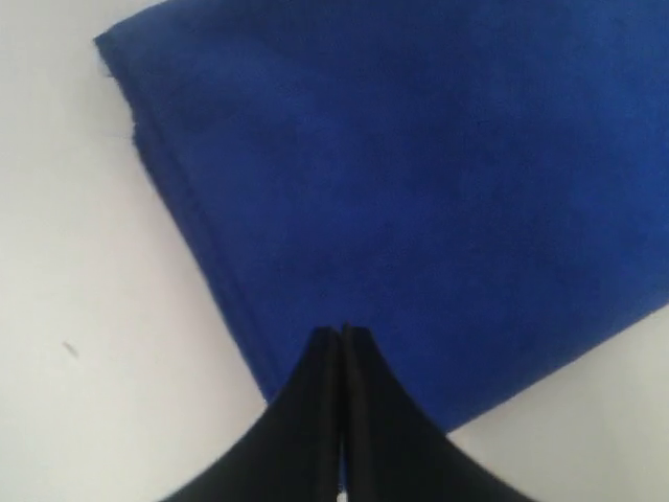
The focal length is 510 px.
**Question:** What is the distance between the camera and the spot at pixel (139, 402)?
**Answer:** 192 mm

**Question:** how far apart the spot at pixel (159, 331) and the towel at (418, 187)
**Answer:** 110 mm

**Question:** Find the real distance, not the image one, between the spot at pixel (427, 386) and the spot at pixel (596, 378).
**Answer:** 86 mm

